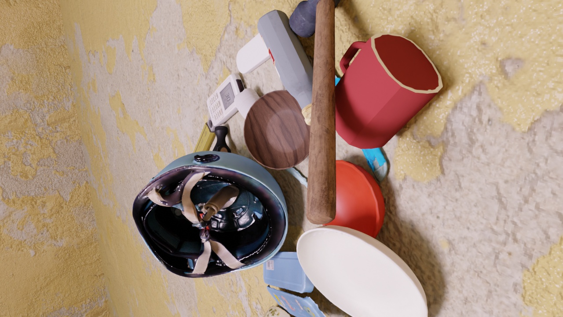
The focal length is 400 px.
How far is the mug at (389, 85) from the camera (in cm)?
44.8
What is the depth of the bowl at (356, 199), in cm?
54.3
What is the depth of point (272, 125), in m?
0.60
